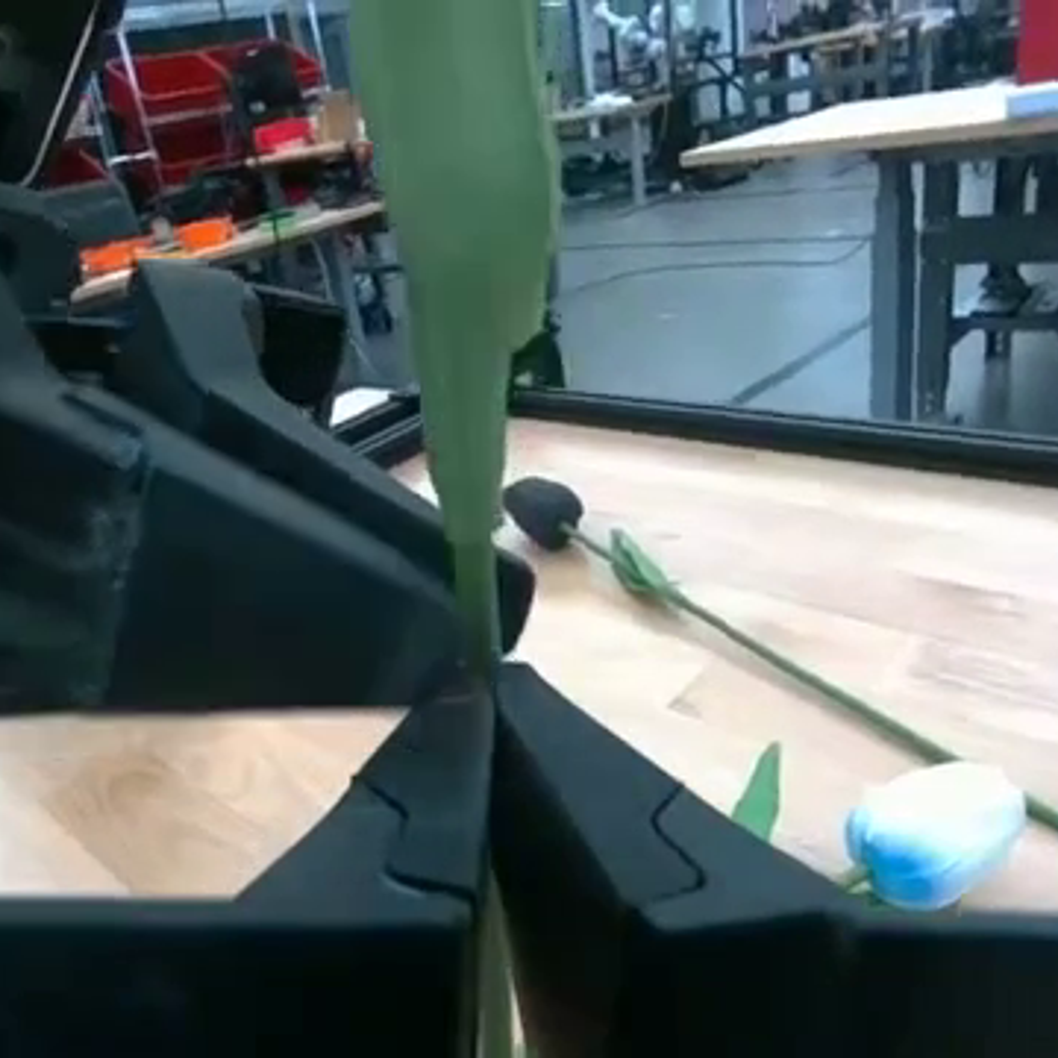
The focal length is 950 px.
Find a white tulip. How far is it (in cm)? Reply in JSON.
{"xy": [936, 824], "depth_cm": 25.3}
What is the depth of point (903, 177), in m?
2.02
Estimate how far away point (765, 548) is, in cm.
47.5
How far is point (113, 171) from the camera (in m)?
4.27
